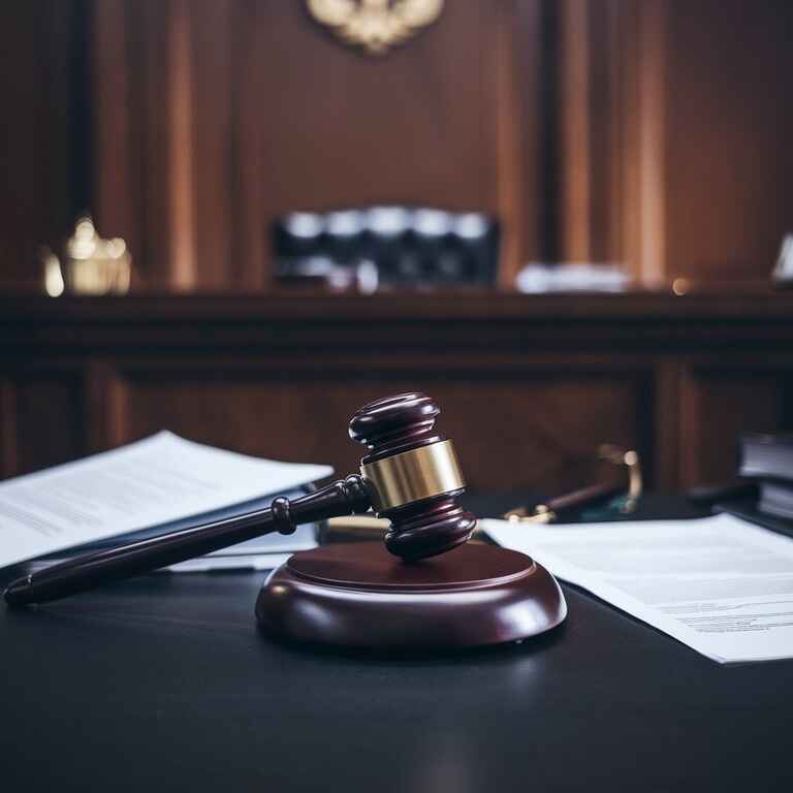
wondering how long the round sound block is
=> roughly 156 mm
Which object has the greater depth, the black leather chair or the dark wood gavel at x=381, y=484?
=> the black leather chair
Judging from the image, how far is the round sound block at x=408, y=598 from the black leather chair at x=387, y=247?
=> roughly 2531 mm
